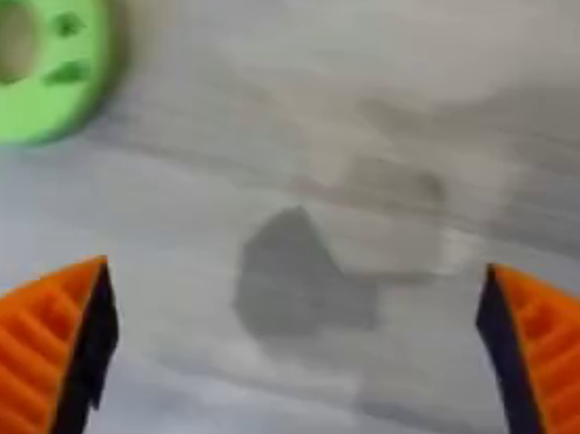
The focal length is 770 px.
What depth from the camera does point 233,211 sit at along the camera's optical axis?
0.347m

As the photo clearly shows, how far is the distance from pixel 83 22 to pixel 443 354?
21.2 cm

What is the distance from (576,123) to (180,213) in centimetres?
17.5

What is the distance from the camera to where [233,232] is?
347 mm

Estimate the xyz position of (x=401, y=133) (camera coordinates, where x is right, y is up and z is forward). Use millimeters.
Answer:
(48, 36, 335)

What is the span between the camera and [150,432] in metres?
0.356

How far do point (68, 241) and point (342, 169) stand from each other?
13.2cm

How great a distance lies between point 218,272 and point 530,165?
0.470 feet

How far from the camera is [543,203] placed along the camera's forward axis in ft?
1.070

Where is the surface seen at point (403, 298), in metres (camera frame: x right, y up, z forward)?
(0.050, -0.036, 0.336)

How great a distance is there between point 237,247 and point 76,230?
76 mm

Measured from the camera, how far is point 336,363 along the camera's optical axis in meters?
0.341

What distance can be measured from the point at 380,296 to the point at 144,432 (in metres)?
0.128

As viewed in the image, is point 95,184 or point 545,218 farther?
point 95,184

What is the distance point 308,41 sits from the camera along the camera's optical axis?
34.0 cm

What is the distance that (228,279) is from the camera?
1.141ft

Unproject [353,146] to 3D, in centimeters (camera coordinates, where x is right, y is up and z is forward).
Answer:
(2.7, 3.0, 33.8)

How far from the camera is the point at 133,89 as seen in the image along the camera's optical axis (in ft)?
1.158

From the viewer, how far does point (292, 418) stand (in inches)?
13.58
